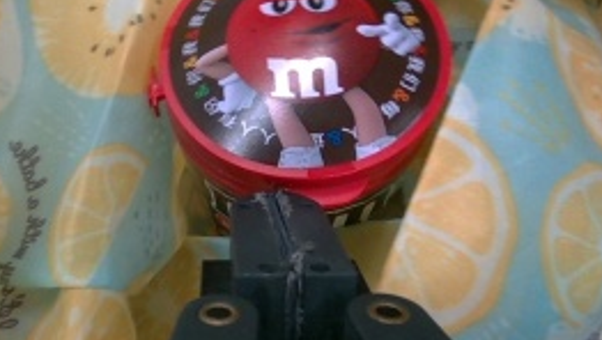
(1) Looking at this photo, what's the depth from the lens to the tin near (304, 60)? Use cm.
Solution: The camera is 10.9 centimetres from the tin near (304, 60).
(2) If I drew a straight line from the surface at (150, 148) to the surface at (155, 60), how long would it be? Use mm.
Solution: I get 21 millimetres.
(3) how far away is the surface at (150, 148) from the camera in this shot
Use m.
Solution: Its depth is about 0.117 metres.
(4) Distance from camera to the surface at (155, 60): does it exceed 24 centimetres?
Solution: no
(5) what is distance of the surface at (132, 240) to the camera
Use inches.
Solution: About 4.5 inches.
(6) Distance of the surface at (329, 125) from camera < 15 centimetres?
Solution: yes
